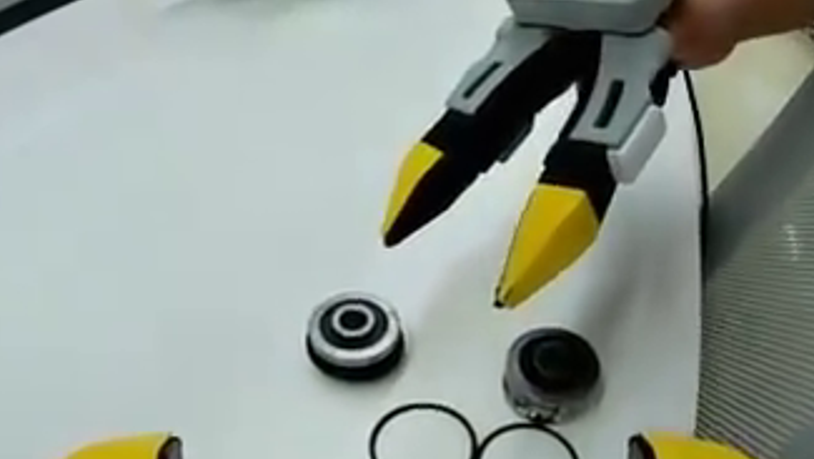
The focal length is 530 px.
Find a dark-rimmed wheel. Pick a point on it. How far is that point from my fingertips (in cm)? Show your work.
Where the fingertips would meet: pixel (442, 450), depth ≈ 11.6 cm
Dark-rimmed wheel: pixel (356, 339), depth ≈ 22.7 cm
Ahead = object depth - fingertip depth = 22.7 - 11.6 = 11.1 cm
Right of the fingertips ≈ -3.5 cm
Down from the fingertips ≈ 0.2 cm
Total distance = √(ahead² + right² + down²) = √(11.1² + (-3.5)² + 0.2²) = 11.6 cm
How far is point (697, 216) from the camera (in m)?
0.335
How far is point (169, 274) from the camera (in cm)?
28.2
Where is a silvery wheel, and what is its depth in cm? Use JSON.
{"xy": [554, 372], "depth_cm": 21.4}
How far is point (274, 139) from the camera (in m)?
0.409
